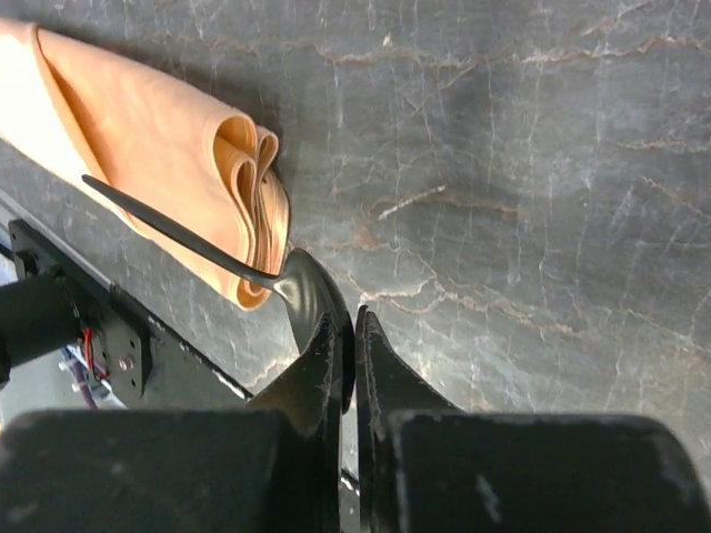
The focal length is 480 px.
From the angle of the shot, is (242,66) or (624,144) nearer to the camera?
(624,144)

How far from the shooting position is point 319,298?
138mm

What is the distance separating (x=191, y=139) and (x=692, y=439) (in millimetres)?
216

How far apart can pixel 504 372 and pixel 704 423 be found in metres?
0.064

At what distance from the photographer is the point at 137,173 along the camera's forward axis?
0.899 ft

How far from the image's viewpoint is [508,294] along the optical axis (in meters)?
0.175

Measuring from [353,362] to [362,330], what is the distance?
17 millimetres

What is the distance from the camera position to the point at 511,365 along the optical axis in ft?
0.601

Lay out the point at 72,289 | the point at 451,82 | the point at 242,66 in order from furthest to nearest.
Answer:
1. the point at 72,289
2. the point at 242,66
3. the point at 451,82

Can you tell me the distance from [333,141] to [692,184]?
4.98 inches

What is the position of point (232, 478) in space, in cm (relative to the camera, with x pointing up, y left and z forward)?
(-1.4, 0.8, 3.2)

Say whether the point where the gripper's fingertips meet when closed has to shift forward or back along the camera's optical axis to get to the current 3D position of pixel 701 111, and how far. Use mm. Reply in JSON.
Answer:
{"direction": "back", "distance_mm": 23}

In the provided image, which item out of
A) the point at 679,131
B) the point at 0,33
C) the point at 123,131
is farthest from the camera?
the point at 0,33

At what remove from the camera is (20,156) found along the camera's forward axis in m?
0.390

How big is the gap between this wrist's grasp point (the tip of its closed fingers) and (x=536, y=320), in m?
0.070

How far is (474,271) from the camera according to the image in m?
0.180

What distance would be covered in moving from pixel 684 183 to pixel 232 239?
0.181 m

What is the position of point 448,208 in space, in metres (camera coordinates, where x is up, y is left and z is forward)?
(0.022, -0.035, 0.179)

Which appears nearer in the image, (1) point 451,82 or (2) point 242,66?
(1) point 451,82

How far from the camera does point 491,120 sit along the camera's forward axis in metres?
0.159

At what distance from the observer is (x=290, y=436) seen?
41mm

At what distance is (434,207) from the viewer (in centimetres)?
18.2

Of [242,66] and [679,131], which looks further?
[242,66]

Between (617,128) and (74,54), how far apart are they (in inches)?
10.51

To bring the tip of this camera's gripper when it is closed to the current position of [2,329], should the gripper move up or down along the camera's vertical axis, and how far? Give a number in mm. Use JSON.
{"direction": "down", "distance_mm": 27}

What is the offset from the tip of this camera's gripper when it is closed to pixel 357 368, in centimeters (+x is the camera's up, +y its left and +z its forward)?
(-0.4, -0.2, -4.8)

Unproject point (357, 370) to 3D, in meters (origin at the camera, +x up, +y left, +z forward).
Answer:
(-0.022, 0.000, 0.100)
